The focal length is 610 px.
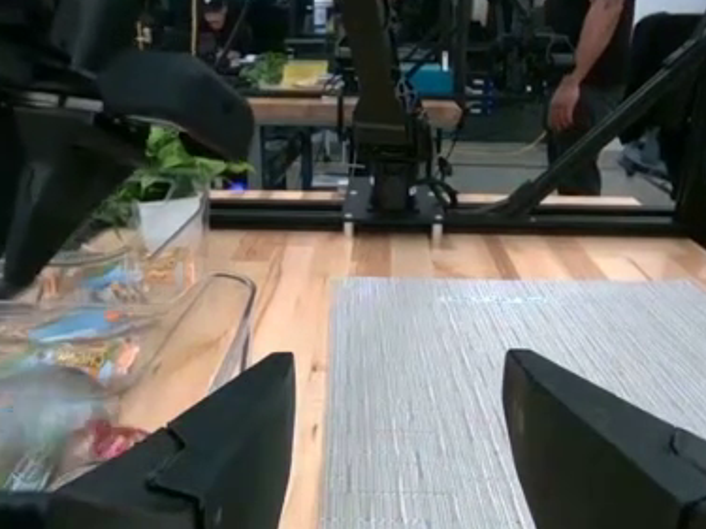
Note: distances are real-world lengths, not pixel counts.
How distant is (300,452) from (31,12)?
26.3 cm

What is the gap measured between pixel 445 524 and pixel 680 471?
27.1cm

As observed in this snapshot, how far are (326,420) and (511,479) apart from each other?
12.0cm

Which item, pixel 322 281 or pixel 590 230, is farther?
pixel 590 230

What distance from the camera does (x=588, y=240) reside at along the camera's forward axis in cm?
73.7

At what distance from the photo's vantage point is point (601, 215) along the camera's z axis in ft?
2.529

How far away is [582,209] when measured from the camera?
2.570ft

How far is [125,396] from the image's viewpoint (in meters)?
0.417

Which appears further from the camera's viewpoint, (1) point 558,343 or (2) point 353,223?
(2) point 353,223

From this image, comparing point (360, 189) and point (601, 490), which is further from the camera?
point (360, 189)

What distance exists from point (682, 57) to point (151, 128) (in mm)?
634

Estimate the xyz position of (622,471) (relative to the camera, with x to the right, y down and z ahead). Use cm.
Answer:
(3.0, 2.3, 6.8)

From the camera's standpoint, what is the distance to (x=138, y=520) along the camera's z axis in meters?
0.045

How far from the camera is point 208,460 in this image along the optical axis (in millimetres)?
66

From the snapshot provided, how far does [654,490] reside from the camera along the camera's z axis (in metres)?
0.062

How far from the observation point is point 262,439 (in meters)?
0.080

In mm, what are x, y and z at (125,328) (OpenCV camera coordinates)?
(-186, 52, 495)
